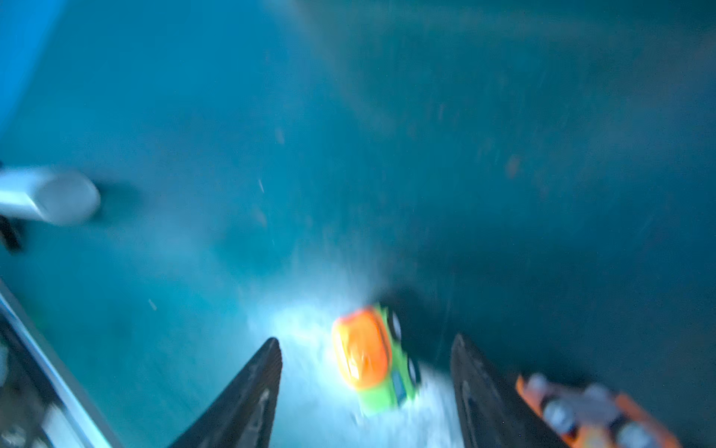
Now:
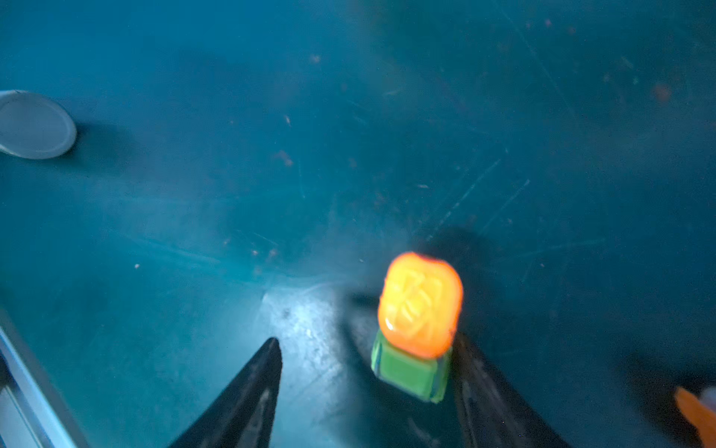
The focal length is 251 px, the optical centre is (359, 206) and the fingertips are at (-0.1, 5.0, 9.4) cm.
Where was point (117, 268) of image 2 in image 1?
[138, 307]
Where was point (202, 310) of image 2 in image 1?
[204, 337]
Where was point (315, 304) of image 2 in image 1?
[288, 329]
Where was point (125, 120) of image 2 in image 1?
[137, 182]
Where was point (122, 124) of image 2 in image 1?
[132, 182]
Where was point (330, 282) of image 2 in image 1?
[298, 312]
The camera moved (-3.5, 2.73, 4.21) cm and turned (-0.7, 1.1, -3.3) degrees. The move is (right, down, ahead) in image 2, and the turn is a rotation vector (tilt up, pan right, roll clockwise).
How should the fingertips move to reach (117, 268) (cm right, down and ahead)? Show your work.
Same point in image 1: (138, 307)
Lens distortion: small, but non-square pixels can throw off triangulation
Estimated depth: about 17.4 cm
Right of the camera: about -16.9 cm
Down from the camera: about 4.1 cm
From the fingertips = (right, down, depth) - fingertips = (-16.9, 4.1, 17.4) - (-0.1, 5.0, 9.4) = (-16.8, -0.9, 8.0) cm
Would closing now pinch that exact spot? no
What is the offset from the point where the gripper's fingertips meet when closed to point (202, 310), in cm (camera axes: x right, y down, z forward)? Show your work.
Same point in image 1: (204, 337)
Lens distortion: small, but non-square pixels can throw off triangulation
Estimated depth: about 14.7 cm
Right of the camera: about -9.3 cm
Down from the camera: about 5.7 cm
From the fingertips = (right, down, depth) - fingertips = (-9.3, 5.7, 14.7) - (-0.1, 5.0, 9.4) = (-9.2, 0.7, 5.3) cm
Would closing now pinch that exact spot? no
